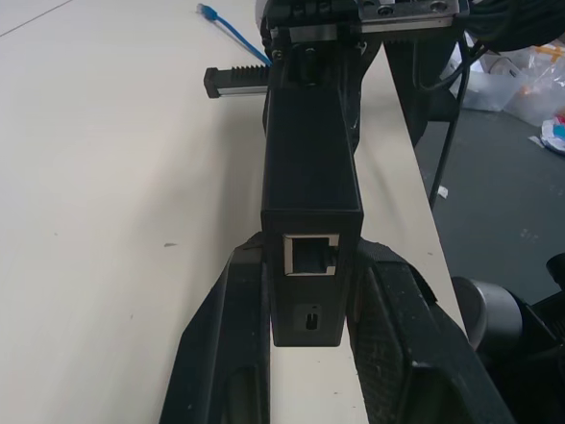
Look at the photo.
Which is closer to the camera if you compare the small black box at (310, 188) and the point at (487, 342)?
The small black box at (310, 188).
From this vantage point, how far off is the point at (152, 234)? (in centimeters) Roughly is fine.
21 cm.
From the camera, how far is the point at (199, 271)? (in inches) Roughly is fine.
8 in.
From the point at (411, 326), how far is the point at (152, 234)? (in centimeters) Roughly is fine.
17 cm.
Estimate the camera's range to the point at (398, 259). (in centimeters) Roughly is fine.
8 cm.
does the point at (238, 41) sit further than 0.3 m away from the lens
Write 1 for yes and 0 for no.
1
